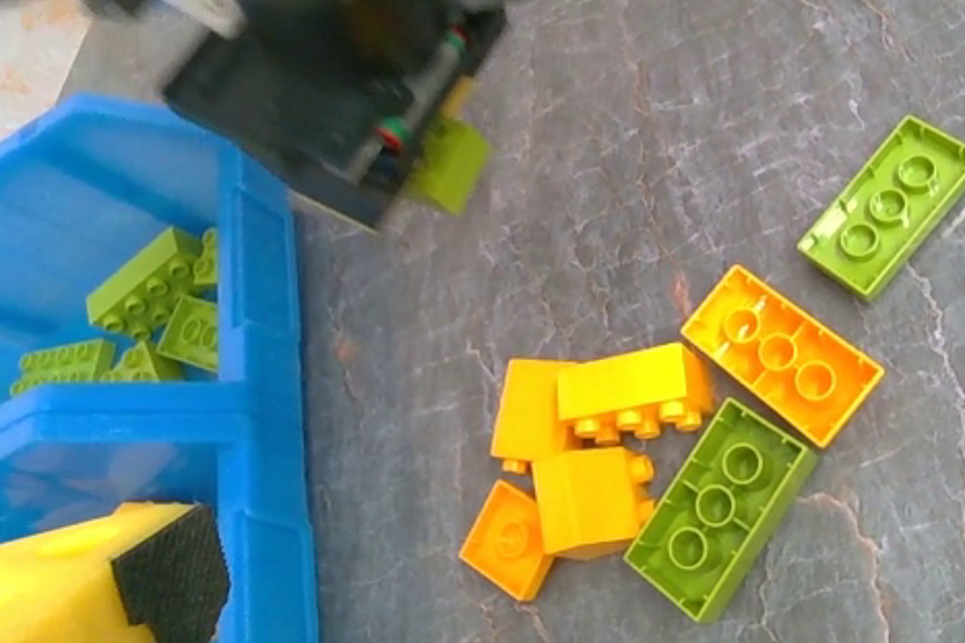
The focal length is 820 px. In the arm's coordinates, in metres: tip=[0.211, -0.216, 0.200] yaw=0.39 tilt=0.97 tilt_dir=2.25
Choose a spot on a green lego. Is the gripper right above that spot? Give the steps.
Green lego: at (746, 470)
Where the gripper would land: (865, 608)
Error right in the image ≈ -0.032 m
Error up in the image ≈ 0.043 m
Image right, in the arm's axes = (cos(yaw), sin(yaw)) = (cos(0.39), sin(0.39)) = (0.925, 0.380)
Image up, in the arm's axes = (-sin(yaw), cos(yaw)) = (-0.380, 0.925)
Move = error right × image right + error up × image up = -0.032 × (0.925, 0.380) + 0.043 × (-0.380, 0.925) = (-0.046, 0.028) m
Goal = tip + move = (0.211, -0.216) + (-0.046, 0.028) = (0.165, -0.188) m
Distance to move = √((-0.046)² + 0.028²) = 0.054 m
Lined up (within 0.02 m)? 0.054 ≥ 0.02, so no
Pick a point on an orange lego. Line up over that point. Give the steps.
Orange lego: at (773, 348)
Where the gripper would land: (865, 608)
Error right in the image ≈ -0.016 m
Error up in the image ≈ 0.081 m
Image right, in the arm's axes = (cos(yaw), sin(yaw)) = (cos(0.39), sin(0.39)) = (0.925, 0.380)
Image up, in the arm's axes = (-sin(yaw), cos(yaw)) = (-0.380, 0.925)
Move = error right × image right + error up × image up = -0.016 × (0.925, 0.380) + 0.081 × (-0.380, 0.925) = (-0.046, 0.069) m
Goal = tip + move = (0.211, -0.216) + (-0.046, 0.069) = (0.165, -0.147) m
Distance to move = √((-0.046)² + 0.069²) = 0.083 m
Lined up before moving (within 0.02 m)? 0.083 ≥ 0.02, so no
